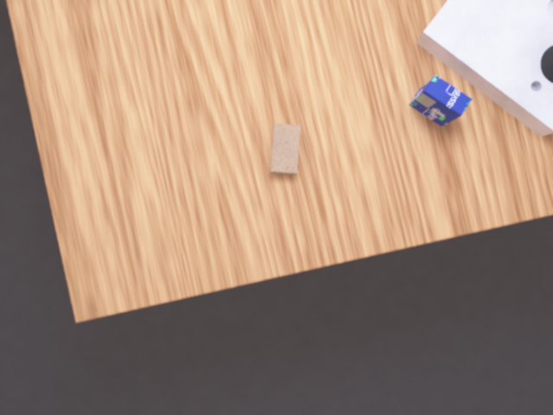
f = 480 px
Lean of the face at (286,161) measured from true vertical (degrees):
90 deg
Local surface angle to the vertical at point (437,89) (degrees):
90 deg
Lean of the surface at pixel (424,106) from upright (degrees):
0 deg
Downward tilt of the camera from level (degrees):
89 deg
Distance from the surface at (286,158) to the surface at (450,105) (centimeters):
21.0 cm
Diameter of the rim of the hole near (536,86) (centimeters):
1.4 cm
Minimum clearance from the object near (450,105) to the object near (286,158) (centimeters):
14.9 cm
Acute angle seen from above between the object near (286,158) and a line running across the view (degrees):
86 deg
